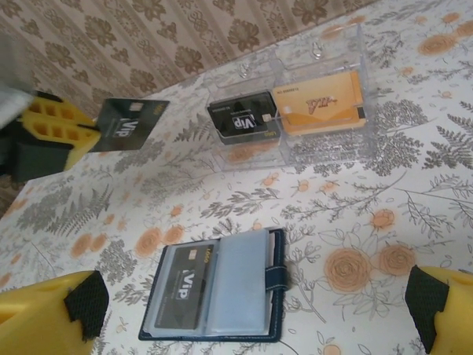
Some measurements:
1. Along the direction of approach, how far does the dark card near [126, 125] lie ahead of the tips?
Ignoring sideways offset, the dark card near [126, 125] is ahead of the fingertips along the gripper's pointing direction by 20 cm.
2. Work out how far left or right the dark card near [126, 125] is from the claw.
Centering the tool tip on the dark card near [126, 125] calls for a sideways translation of 12 cm to the left.
